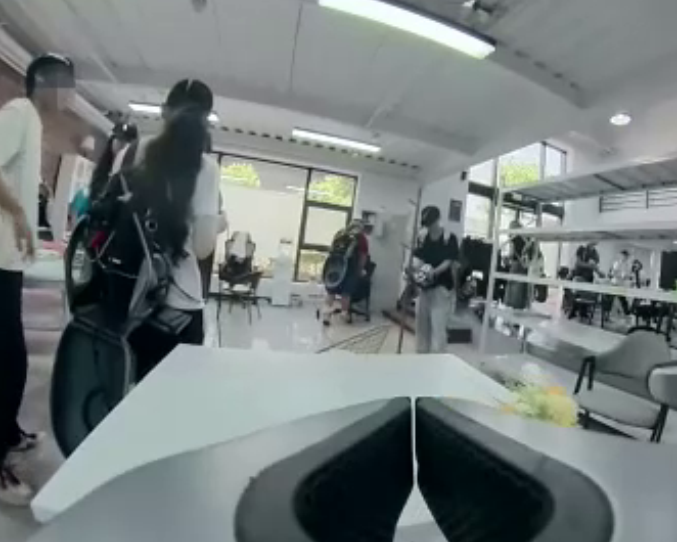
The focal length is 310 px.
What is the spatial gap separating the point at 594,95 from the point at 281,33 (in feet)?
8.239

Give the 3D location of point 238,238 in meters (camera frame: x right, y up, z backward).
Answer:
(-1.369, 0.433, -4.242)

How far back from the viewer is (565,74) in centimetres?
163.1

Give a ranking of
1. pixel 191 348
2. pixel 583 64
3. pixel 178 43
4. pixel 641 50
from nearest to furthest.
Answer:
pixel 191 348 < pixel 641 50 < pixel 583 64 < pixel 178 43

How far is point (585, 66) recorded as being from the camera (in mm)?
1459

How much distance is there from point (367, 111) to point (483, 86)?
133.0 centimetres

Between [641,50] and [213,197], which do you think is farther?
[641,50]

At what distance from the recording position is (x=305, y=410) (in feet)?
1.675

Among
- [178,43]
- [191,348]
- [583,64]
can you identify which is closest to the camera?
[191,348]

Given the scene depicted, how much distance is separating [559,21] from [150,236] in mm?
2263

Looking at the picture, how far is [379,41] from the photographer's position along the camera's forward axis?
1.930 m

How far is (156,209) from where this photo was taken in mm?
719

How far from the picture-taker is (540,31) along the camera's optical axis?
1332 millimetres

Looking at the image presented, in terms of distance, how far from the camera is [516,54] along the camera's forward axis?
1.621 metres

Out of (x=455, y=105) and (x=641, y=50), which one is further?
(x=455, y=105)

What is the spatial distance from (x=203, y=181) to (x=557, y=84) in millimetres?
2447

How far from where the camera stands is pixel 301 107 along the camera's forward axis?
301.1 cm

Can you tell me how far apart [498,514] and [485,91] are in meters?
2.953

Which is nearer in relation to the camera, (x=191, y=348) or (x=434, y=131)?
(x=191, y=348)

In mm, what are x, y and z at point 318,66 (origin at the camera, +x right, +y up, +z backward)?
(-249, 1766, -2415)

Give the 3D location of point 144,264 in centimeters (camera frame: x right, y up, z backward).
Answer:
(-45.7, 1.1, -70.1)

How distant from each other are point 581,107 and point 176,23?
3273mm

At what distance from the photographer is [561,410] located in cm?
34.2
